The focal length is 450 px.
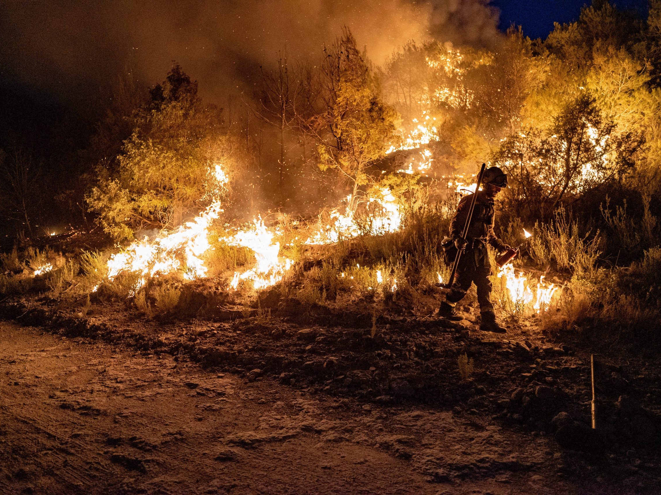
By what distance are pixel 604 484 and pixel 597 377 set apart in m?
1.54

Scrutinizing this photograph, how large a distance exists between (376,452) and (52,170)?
28727 mm

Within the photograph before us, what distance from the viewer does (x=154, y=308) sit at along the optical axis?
7395 mm

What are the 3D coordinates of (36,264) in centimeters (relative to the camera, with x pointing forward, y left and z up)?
(1190, 783, -44)

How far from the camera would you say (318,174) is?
19525mm

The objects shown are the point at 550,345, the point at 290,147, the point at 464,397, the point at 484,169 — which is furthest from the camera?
the point at 290,147

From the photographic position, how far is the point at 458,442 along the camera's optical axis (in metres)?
3.42

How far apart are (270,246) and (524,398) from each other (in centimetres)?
613

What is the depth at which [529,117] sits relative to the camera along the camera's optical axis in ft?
45.1

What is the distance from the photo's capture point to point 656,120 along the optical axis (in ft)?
45.5

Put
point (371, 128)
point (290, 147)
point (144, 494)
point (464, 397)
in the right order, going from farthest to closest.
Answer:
point (290, 147) → point (371, 128) → point (464, 397) → point (144, 494)

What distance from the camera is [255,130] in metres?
25.9

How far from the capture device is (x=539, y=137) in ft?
32.7

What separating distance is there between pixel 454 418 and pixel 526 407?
588 mm

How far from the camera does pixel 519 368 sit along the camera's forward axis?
176 inches

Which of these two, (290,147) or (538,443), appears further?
(290,147)

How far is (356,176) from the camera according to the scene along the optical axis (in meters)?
13.1

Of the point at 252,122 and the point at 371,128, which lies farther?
the point at 252,122

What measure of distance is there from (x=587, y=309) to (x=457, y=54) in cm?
1918

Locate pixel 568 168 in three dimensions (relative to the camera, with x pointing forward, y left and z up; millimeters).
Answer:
(9300, -4839, 1618)

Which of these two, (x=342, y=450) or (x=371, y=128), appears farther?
(x=371, y=128)

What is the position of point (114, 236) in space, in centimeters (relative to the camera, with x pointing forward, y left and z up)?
(1258, 607, 31)

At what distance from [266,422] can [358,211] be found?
32.6ft
